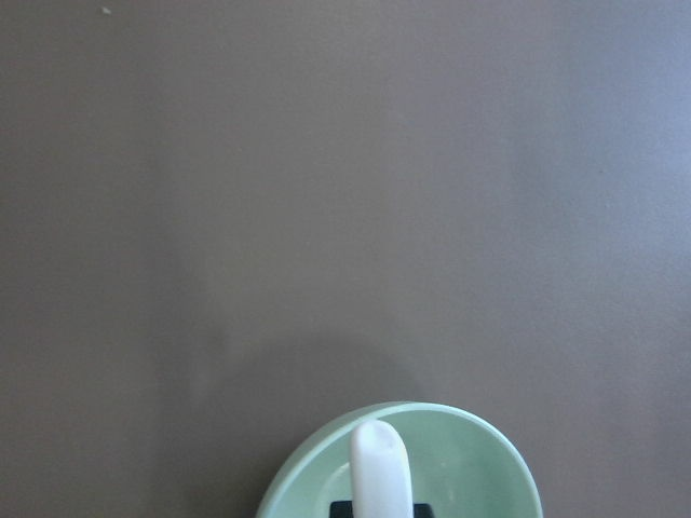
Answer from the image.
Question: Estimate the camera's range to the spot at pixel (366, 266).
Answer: It's 10.5 inches away.

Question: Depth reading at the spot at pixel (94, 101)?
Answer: 9.0 inches, roughly.

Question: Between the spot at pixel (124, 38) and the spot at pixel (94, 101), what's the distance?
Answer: Straight line: 1.3 inches.

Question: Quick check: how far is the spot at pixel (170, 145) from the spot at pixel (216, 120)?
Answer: Around 1.0 inches, point to point.

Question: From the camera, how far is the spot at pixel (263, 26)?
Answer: About 10.0 inches.

